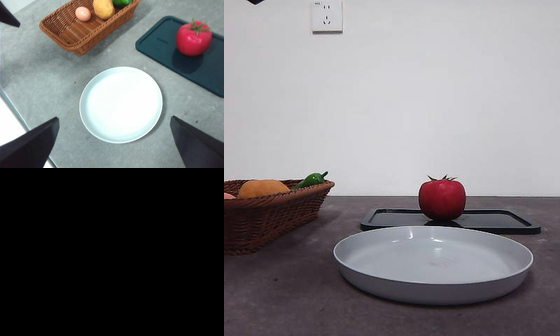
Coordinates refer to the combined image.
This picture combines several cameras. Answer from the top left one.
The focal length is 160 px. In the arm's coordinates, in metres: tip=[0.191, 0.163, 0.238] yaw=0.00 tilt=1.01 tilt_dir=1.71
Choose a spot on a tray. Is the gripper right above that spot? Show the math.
Tray: at (164, 49)
Going straight down, the gripper lands at: (138, 166)
Error right in the image ≈ 0.094 m
Error up in the image ≈ 0.277 m
Image right, in the arm's axes = (cos(yaw), sin(yaw)) = (cos(0.00), sin(0.00)) = (1.000, 0.000)
Image up, in the arm's axes = (-sin(yaw), cos(yaw)) = (0.000, 1.000)
Move = error right * image right + error up * image up = 0.094 * (1.000, 0.000) + 0.277 * (0.000, 1.000) = (0.094, 0.277) m
New position = tip + move = (0.191, 0.163) + (0.094, 0.277) = (0.285, 0.440) m
Distance to move = sqrt(0.094^2 + 0.277^2) = 0.293 m
Lined up (within 0.02 m)? 0.293 >= 0.02, so no
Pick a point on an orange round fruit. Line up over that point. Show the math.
Orange round fruit: at (104, 7)
Going straight down, the gripper lands at: (138, 166)
Error right in the image ≈ -0.059 m
Error up in the image ≈ 0.400 m
Image right, in the arm's axes = (cos(yaw), sin(yaw)) = (cos(0.00), sin(0.00)) = (1.000, 0.000)
Image up, in the arm's axes = (-sin(yaw), cos(yaw)) = (0.000, 1.000)
Move = error right * image right + error up * image up = -0.059 * (1.000, 0.000) + 0.400 * (0.000, 1.000) = (-0.059, 0.400) m
New position = tip + move = (0.191, 0.163) + (-0.059, 0.400) = (0.132, 0.563) m
Distance to move = sqrt((-0.059)^2 + 0.400^2) = 0.404 m
Lined up already (within 0.02 m)? 0.404 >= 0.02, so no
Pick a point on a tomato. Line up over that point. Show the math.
Tomato: at (193, 38)
Going straight down, the gripper lands at: (138, 166)
Error right in the image ≈ 0.145 m
Error up in the image ≈ 0.238 m
Image right, in the arm's axes = (cos(yaw), sin(yaw)) = (cos(0.00), sin(0.00)) = (1.000, 0.000)
Image up, in the arm's axes = (-sin(yaw), cos(yaw)) = (0.000, 1.000)
Move = error right * image right + error up * image up = 0.145 * (1.000, 0.000) + 0.238 * (0.000, 1.000) = (0.145, 0.238) m
New position = tip + move = (0.191, 0.163) + (0.145, 0.238) = (0.336, 0.401) m
Distance to move = sqrt(0.145^2 + 0.238^2) = 0.279 m
Lined up already (within 0.02 m)? 0.279 >= 0.02, so no
